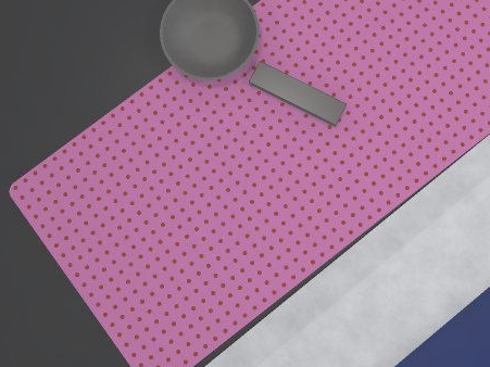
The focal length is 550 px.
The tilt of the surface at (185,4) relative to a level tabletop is 57°.
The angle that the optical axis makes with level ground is 84°.
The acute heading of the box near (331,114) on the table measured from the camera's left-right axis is 27°.
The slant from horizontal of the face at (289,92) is 0°.
